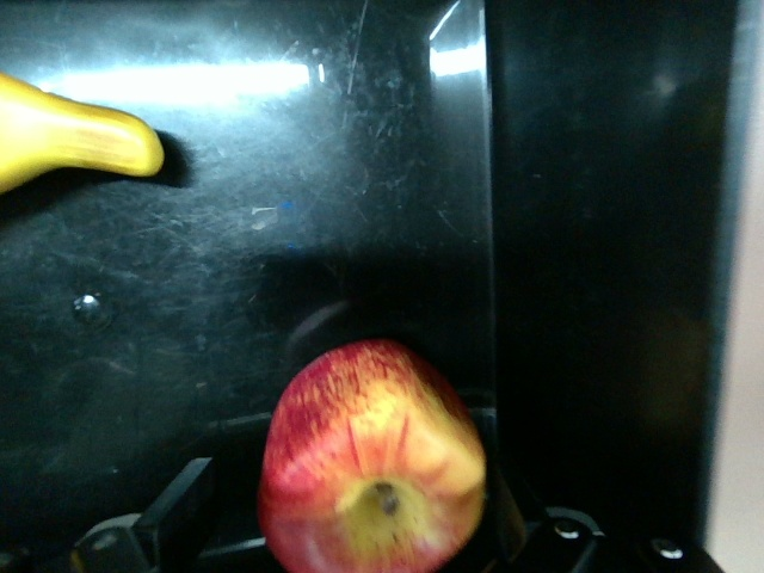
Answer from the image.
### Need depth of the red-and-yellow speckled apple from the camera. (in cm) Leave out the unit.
12.7

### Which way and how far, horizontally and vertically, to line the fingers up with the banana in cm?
left by 8.0 and up by 10.8

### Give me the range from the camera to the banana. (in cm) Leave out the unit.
12.4

